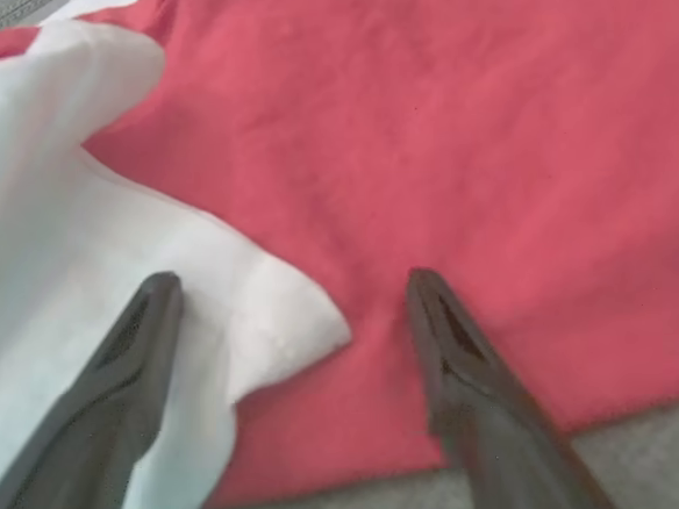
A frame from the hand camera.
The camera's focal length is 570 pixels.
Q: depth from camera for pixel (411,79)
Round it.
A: I'd say 12 cm.
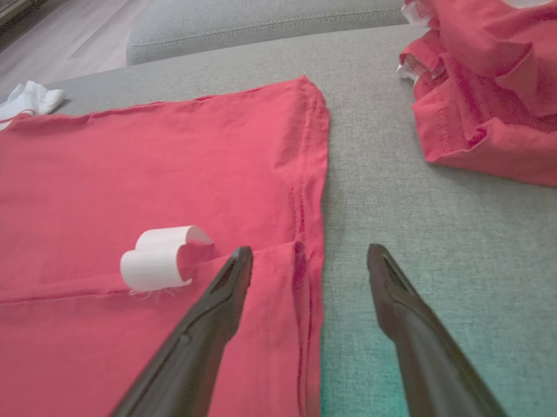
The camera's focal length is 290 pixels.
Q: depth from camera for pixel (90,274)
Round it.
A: I'd say 16 cm.
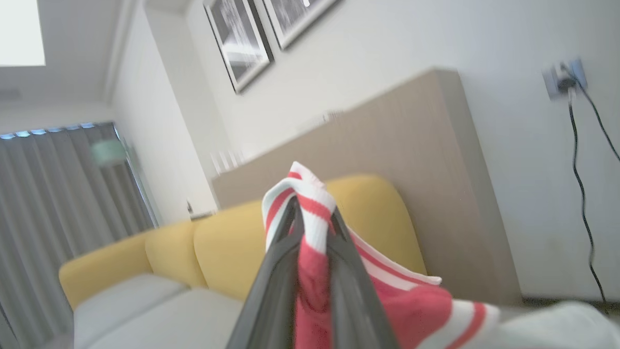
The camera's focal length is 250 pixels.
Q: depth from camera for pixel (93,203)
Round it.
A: I'd say 271 cm.
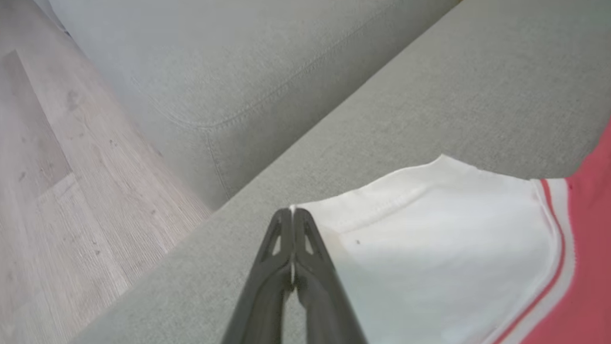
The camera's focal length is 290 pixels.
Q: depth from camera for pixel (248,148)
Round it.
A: I'd say 37 cm.
